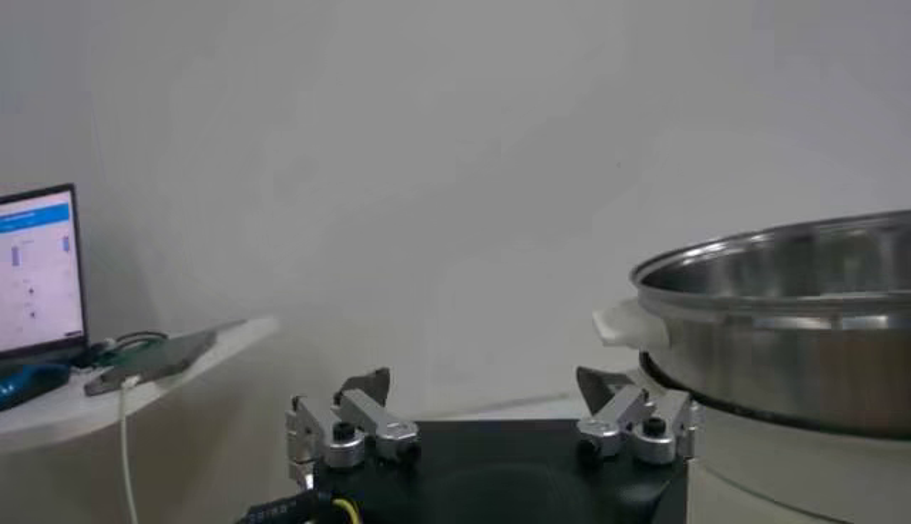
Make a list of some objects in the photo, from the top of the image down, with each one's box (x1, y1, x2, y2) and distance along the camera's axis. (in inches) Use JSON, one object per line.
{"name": "black laptop", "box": [0, 185, 88, 370], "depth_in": 27.5}
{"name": "stainless steel pot", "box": [632, 211, 911, 439], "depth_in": 9.3}
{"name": "white electric cooker", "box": [594, 212, 911, 524], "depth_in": 9.6}
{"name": "blue computer mouse", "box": [0, 363, 71, 410], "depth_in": 17.5}

